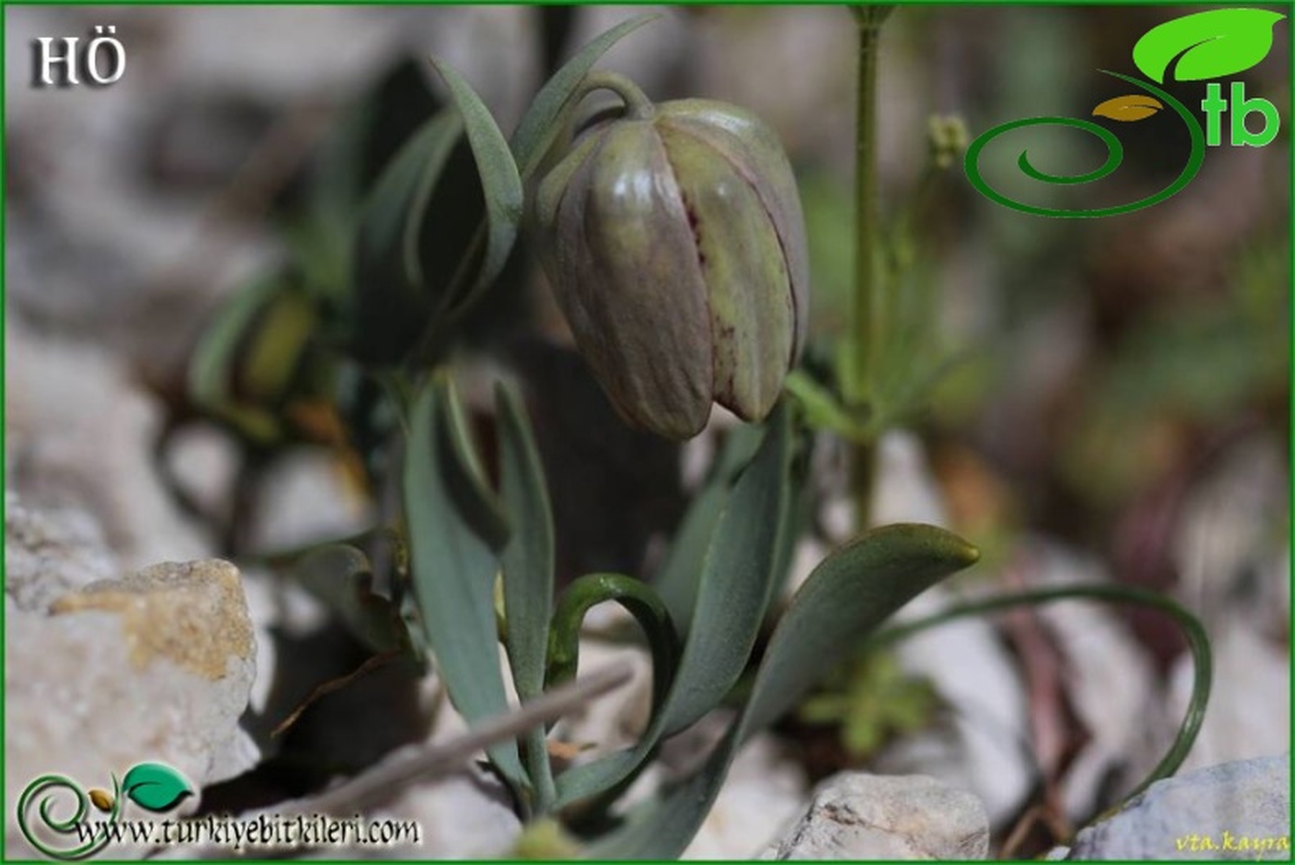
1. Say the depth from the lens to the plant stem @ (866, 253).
Roughly 0.220 m
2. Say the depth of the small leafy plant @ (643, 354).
Roughly 0.193 m
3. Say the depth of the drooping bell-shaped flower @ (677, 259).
Roughly 0.189 m
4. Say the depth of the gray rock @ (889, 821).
Roughly 0.198 m
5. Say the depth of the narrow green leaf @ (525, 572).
Roughly 0.203 m
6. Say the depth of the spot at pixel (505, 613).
Roughly 0.204 m
